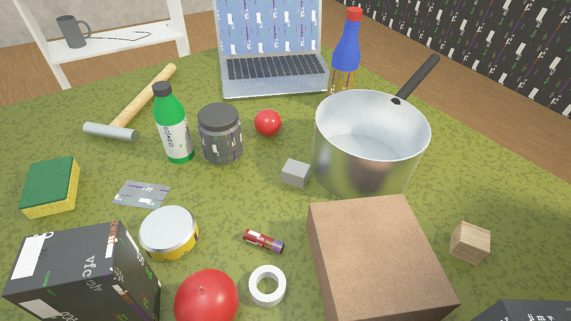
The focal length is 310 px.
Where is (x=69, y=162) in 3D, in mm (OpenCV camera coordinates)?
(-390, 3, 552)

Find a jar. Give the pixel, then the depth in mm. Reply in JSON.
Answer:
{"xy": [220, 133], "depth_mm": 546}

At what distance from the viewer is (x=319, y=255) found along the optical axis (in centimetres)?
42.4

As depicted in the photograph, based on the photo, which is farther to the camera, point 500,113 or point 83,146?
point 500,113

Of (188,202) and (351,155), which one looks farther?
(188,202)

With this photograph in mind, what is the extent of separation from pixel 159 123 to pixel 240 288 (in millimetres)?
309

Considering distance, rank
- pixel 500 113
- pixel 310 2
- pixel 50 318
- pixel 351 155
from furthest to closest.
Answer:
1. pixel 500 113
2. pixel 310 2
3. pixel 351 155
4. pixel 50 318

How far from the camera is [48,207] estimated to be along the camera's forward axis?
500mm

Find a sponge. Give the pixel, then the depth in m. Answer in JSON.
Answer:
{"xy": [50, 187], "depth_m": 0.511}

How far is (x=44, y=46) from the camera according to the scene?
3.790 feet

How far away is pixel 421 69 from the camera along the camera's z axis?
0.63 meters

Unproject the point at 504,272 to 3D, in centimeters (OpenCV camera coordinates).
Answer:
(33.6, 17.3, 46.9)

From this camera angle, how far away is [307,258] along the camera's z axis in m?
0.47

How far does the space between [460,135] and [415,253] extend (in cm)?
40.4

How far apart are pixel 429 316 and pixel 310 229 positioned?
0.632 ft

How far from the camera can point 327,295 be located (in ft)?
1.31

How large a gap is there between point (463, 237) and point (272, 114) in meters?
0.41

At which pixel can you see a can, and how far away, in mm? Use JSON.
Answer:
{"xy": [168, 233], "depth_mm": 458}

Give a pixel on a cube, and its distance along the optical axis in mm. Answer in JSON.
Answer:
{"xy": [469, 242], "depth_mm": 457}

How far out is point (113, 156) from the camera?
2.009 ft

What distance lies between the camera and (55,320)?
31.7cm
